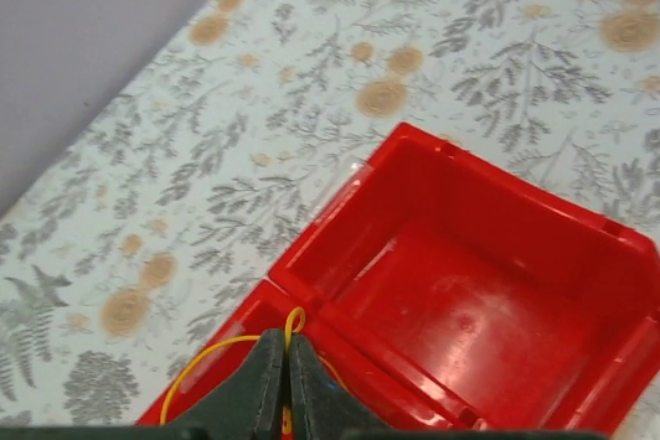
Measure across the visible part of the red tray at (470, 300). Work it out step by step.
Physical span ≈ 18.5 cm
Edges: (305, 230), (642, 389)
Apparent span = sqrt((642 - 305)^2 + (389 - 230)^2) = 373 px
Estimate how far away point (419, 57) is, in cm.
39.1
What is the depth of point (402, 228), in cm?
33.0
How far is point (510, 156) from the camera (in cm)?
33.7
